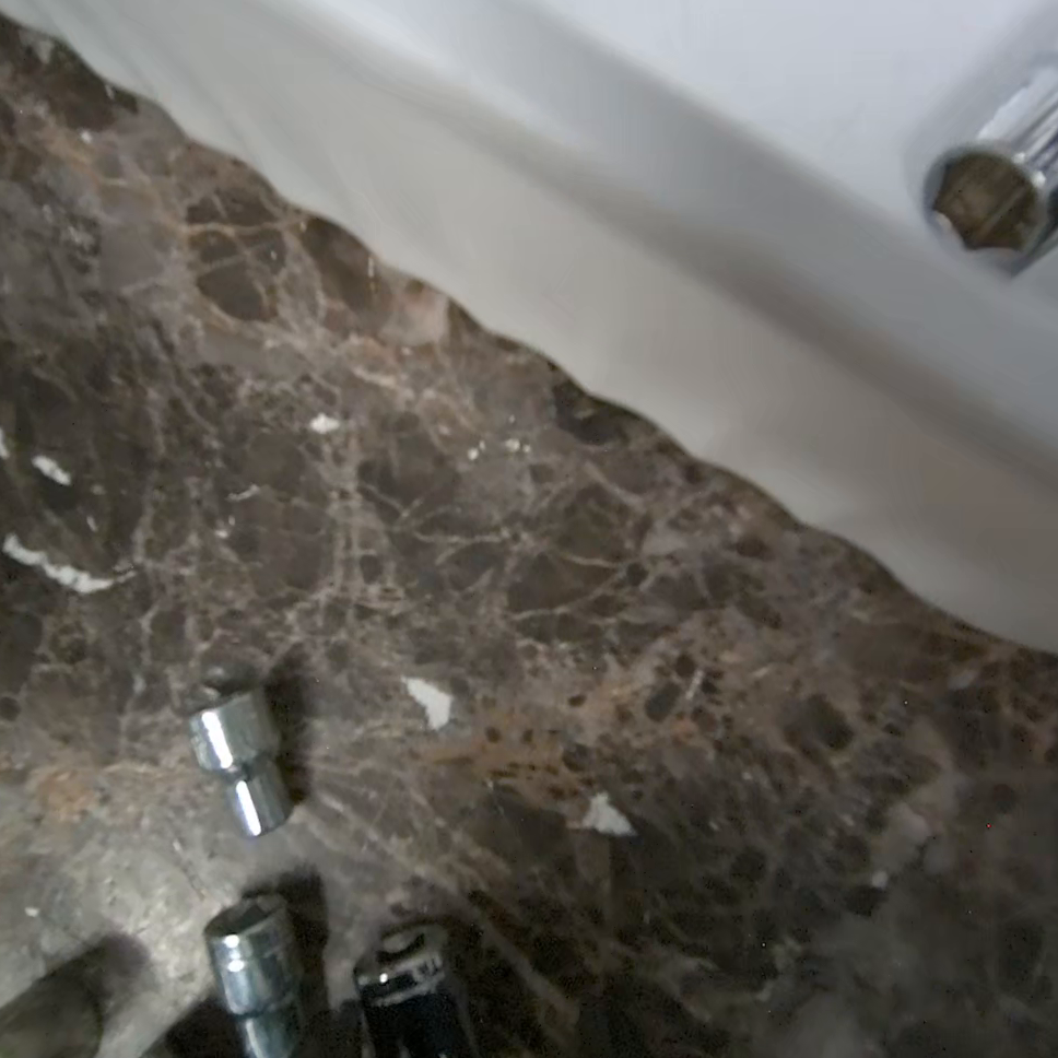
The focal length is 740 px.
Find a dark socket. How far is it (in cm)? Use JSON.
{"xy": [423, 1054], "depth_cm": 9.4}
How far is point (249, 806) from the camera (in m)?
0.10
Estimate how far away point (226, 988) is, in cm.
9.5
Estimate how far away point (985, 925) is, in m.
0.10
